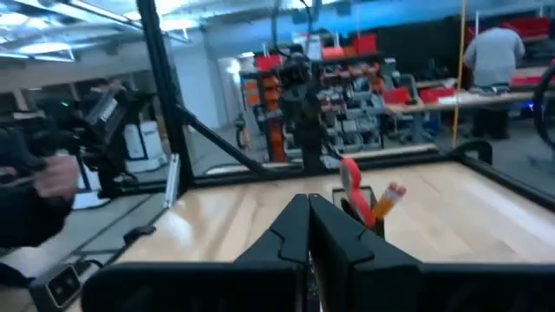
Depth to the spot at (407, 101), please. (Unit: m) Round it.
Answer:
Depth: 2.3 m.
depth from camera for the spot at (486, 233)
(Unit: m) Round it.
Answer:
About 0.4 m.
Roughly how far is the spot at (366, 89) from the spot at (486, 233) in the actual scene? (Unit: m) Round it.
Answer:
Around 1.8 m, point to point.
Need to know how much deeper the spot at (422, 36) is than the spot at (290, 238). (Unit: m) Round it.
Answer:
The spot at (422, 36) sits 3.4 m further back.
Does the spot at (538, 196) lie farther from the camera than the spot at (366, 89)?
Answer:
No.
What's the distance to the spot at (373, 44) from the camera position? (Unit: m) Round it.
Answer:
2.1 m or so.
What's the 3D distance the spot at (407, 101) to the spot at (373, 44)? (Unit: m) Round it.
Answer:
The distance is about 0.6 m.
